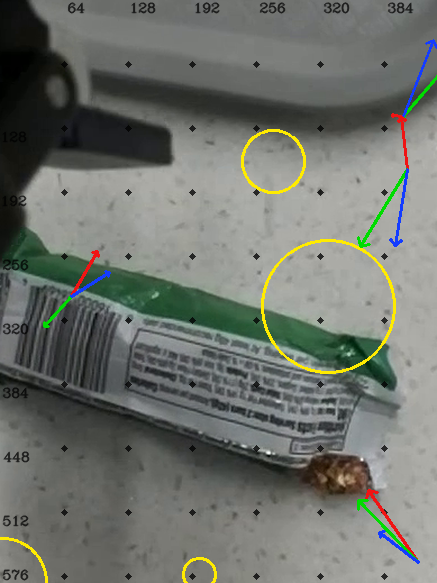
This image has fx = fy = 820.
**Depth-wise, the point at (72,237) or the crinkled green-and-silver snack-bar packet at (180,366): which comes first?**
The crinkled green-and-silver snack-bar packet at (180,366).

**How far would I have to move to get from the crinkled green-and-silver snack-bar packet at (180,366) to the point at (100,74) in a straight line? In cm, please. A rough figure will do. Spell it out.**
Nine centimetres.

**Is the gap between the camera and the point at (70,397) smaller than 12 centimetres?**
No.

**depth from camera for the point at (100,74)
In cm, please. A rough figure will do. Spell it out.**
Twenty-five centimetres.

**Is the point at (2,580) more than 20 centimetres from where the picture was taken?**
Yes.

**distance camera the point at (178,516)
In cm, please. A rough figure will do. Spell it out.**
Twenty-six centimetres.

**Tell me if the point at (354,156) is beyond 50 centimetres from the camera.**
No.

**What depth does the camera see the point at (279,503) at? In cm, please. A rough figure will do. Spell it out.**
Twenty-five centimetres.

